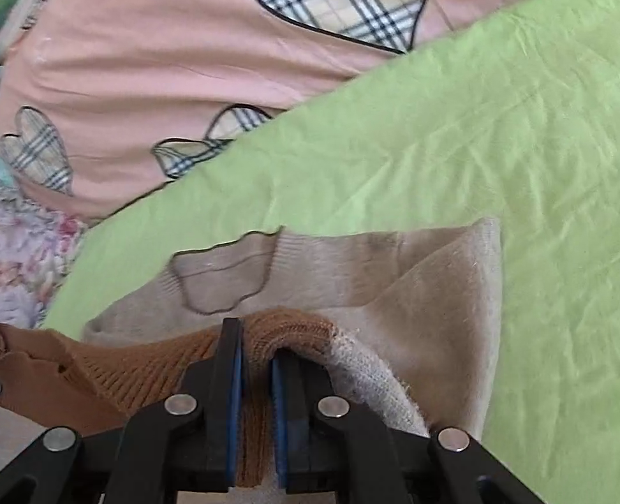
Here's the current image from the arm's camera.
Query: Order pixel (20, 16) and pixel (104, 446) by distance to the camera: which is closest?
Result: pixel (104, 446)
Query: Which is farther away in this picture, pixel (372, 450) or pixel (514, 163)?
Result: pixel (514, 163)
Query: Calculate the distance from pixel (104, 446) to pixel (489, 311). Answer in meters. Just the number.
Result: 0.192
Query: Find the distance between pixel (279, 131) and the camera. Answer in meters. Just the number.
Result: 0.458
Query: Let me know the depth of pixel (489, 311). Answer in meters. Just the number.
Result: 0.198
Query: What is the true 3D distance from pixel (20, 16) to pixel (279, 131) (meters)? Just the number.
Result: 0.684
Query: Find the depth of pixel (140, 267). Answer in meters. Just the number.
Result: 0.486
